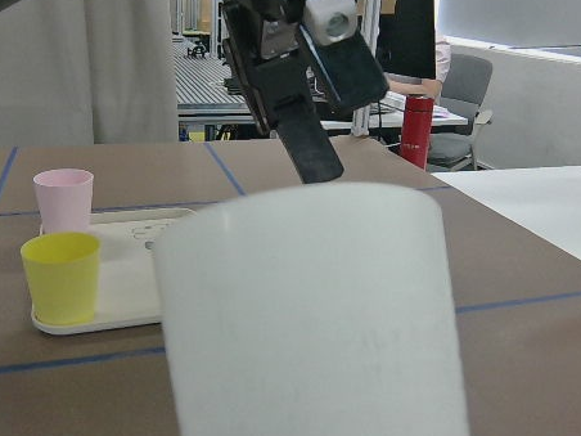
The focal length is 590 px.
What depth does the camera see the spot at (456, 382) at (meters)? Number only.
0.130
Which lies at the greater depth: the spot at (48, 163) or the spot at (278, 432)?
spot at (48, 163)
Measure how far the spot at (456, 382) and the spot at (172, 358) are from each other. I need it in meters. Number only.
0.061
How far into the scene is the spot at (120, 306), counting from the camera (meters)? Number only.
0.665
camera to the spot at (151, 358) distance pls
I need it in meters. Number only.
0.582
